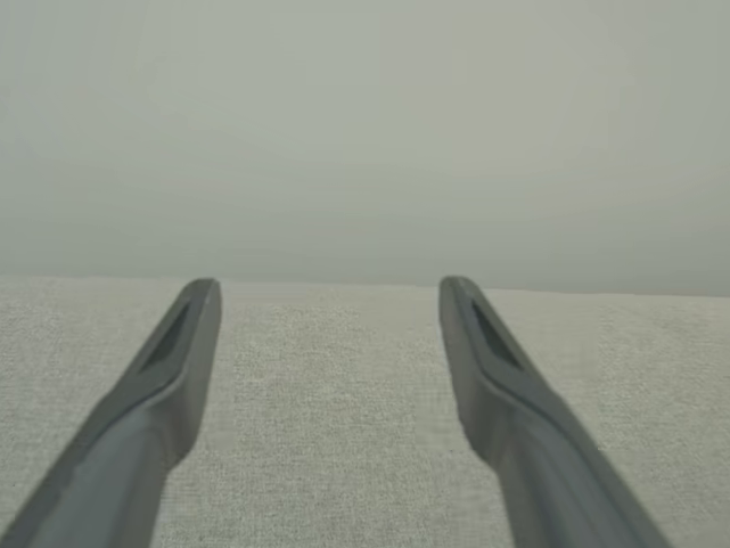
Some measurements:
Q1. Quick one: depth of the point at (234, 52)? Reply in plain English.
A1. Its depth is about 54.4cm.

Q2. Tell me the distance from the viewpoint to the point at (255, 337). Reply in plain English.
A2. Approximately 35.9cm.

Q3. depth of the point at (433, 263)
Reply in plain English.
A3. 70.8cm from the camera.

Q4. Depth estimate for the point at (105, 122), please. Reply in plain English.
A4. I'd estimate 56.3cm.

Q5. Give me the range from the camera to the point at (697, 145). Reply in plain English.
A5. Maybe 66.6cm.

Q6. What's the length of the vector from the point at (234, 52) to the point at (699, 60)? Reply in plain English.
A6. ~49.0cm

Q7. When you look at this picture and think about how far things are from the camera, which would you say is nearer, the point at (640, 383) or the point at (699, 60)? Reply in plain English.
A7. The point at (640, 383) is in front.

Q8. Distance from the point at (433, 263) to the point at (105, 122)? Reply in plain English.
A8. The distance is about 41.7cm.

